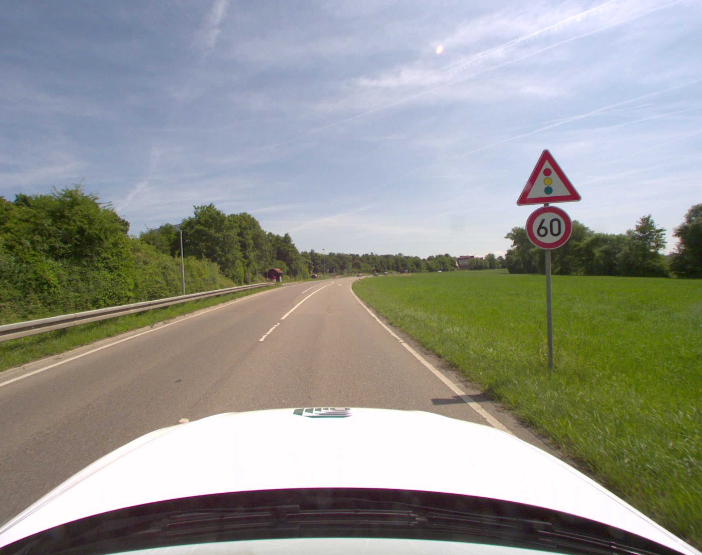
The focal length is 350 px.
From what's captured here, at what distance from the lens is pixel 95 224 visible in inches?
577

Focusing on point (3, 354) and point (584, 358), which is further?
point (3, 354)

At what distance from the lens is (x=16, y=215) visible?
15416 mm

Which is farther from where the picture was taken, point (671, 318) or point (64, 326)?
point (671, 318)

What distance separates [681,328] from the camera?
8672 mm

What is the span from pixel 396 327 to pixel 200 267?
24.1 meters

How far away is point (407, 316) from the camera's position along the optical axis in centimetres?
1168

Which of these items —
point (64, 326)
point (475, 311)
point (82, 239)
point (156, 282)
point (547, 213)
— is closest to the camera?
point (547, 213)

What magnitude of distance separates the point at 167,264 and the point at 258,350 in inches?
778

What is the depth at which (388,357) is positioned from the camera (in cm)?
663

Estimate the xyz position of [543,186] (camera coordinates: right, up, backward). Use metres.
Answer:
(2.63, 1.25, -5.16)

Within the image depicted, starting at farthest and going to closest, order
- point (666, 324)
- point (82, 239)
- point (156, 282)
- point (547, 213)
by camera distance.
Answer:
point (156, 282) → point (82, 239) → point (666, 324) → point (547, 213)

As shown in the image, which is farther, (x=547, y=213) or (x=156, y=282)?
(x=156, y=282)

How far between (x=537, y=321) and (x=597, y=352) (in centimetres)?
362

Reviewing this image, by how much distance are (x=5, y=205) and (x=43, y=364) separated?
16146mm

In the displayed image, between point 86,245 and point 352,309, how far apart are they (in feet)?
40.7

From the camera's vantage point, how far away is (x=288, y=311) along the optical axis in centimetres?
1491

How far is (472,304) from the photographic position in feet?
52.7

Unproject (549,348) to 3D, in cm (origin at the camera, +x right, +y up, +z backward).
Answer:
(351, -125, -672)

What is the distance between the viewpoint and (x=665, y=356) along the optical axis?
6093 millimetres

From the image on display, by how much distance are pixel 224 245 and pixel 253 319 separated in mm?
30292

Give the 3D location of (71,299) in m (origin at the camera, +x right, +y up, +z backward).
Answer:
(-12.01, -0.95, -13.87)

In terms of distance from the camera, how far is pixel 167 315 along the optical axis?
40.4ft
